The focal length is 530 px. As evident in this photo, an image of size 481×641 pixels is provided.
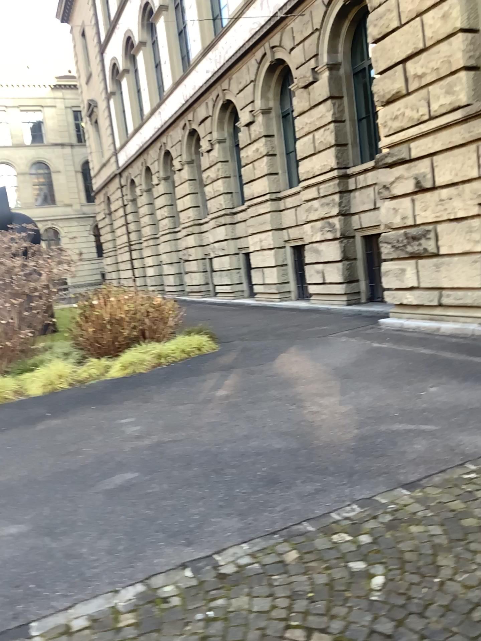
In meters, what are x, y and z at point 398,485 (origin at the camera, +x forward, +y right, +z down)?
(3.39, 1.02, 1.11)

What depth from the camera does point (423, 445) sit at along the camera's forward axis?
396 cm

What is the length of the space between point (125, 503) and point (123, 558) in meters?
0.75

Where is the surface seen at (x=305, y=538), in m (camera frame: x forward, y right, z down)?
(2.92, 0.37, 1.25)

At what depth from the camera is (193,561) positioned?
9.27 ft

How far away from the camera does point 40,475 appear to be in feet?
14.5

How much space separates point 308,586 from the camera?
2494 mm

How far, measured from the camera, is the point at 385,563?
259 centimetres

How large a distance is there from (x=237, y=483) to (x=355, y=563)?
127cm

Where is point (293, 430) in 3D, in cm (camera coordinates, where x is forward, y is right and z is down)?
(466, 48, 104)

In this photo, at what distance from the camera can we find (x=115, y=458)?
4590 millimetres

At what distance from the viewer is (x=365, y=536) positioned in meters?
2.86

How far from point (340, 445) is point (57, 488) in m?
2.23

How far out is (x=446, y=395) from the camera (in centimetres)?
499

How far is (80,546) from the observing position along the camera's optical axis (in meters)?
3.10
